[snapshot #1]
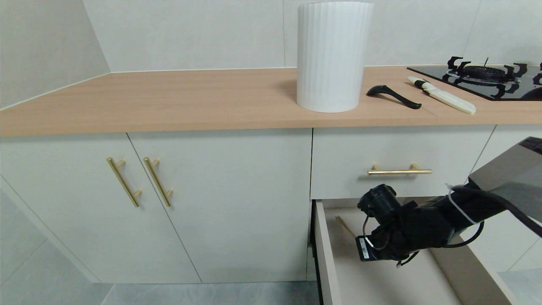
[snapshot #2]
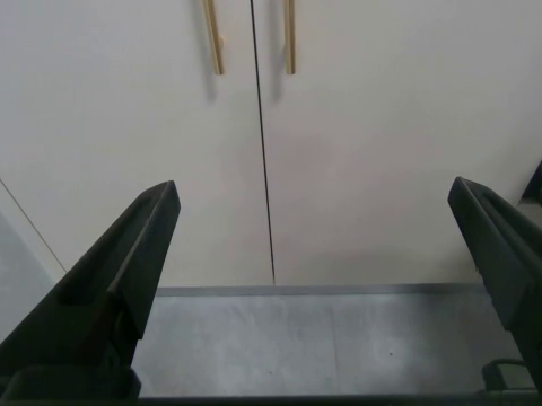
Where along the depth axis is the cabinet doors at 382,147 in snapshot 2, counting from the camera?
49.4 cm
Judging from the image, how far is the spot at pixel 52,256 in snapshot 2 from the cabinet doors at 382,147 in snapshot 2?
59.6 cm
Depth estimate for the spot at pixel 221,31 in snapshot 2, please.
39.6 cm
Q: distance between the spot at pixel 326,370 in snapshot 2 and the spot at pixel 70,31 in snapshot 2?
67.4 cm
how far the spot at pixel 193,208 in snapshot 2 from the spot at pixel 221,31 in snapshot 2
27.5 cm
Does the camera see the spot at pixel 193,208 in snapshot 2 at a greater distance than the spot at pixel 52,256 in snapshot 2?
no
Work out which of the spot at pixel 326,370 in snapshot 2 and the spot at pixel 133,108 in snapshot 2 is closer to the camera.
the spot at pixel 133,108 in snapshot 2
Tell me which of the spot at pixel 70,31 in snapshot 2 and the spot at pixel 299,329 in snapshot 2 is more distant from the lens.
the spot at pixel 299,329 in snapshot 2
